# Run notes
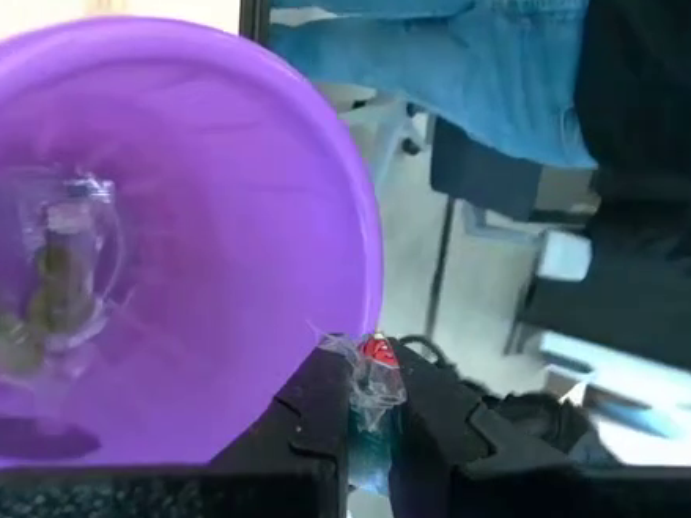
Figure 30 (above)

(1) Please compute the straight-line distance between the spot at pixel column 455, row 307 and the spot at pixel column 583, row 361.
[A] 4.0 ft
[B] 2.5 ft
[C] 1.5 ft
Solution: [A] 4.0 ft
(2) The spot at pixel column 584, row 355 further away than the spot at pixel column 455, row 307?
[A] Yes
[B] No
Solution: [A] Yes
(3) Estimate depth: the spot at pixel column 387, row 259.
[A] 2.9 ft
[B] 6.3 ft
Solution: [B] 6.3 ft
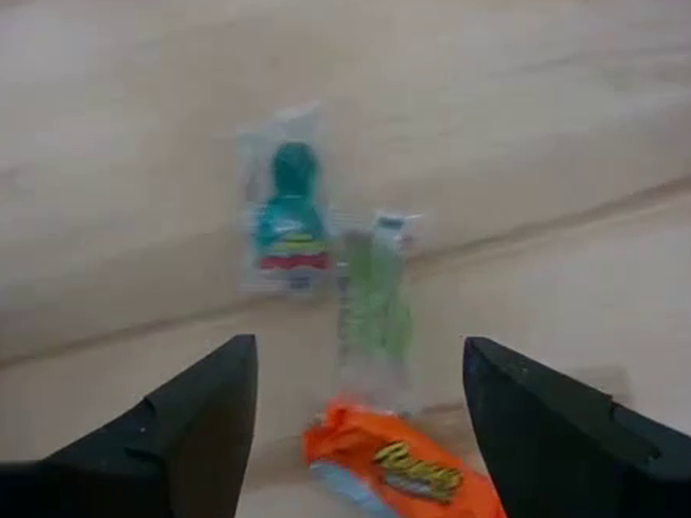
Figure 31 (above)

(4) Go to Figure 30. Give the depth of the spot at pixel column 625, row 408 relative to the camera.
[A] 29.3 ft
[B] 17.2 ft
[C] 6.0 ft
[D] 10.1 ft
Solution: [D] 10.1 ft
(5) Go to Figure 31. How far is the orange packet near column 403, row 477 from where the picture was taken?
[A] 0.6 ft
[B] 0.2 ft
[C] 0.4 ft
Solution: [A] 0.6 ft
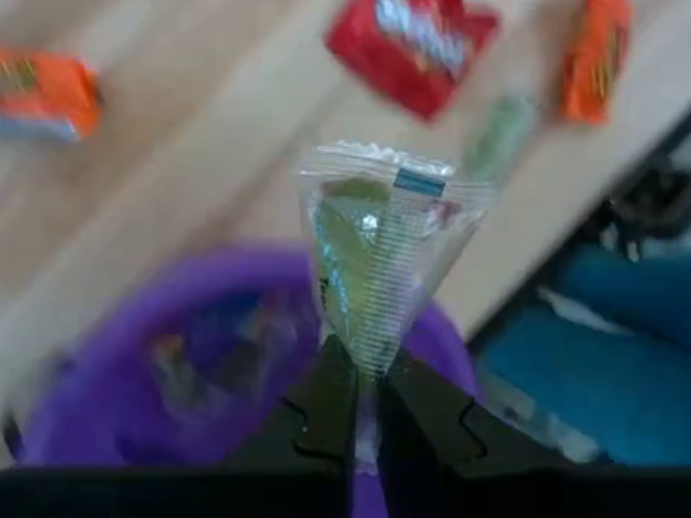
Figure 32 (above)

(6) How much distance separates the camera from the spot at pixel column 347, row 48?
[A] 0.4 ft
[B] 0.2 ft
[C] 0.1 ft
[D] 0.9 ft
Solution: [D] 0.9 ft
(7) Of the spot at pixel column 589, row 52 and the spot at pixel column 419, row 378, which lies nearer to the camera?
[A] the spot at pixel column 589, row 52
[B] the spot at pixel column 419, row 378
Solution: [B] the spot at pixel column 419, row 378
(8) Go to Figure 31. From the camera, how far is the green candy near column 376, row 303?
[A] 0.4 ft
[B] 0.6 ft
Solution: [B] 0.6 ft
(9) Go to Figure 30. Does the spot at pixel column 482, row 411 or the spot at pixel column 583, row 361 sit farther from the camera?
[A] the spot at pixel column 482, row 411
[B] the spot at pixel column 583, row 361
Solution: [B] the spot at pixel column 583, row 361
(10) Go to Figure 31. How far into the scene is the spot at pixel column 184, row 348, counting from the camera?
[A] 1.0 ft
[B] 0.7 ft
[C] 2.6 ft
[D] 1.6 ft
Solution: [B] 0.7 ft
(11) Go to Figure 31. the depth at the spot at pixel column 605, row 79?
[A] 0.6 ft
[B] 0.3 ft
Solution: [A] 0.6 ft
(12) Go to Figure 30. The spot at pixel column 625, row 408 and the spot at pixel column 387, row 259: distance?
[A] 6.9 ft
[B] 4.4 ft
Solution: [A] 6.9 ft
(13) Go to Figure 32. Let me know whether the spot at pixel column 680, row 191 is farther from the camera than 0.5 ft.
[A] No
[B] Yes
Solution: [B] Yes
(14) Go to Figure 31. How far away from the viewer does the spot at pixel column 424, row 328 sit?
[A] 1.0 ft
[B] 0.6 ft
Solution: [B] 0.6 ft
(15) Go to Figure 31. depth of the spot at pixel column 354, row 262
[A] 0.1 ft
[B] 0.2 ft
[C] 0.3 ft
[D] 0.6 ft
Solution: [D] 0.6 ft
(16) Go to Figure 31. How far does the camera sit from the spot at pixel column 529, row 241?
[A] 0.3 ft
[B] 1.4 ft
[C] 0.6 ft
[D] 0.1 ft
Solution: [C] 0.6 ft
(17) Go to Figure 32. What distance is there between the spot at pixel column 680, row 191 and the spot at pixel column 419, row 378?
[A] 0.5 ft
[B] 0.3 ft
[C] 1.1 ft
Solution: [C] 1.1 ft
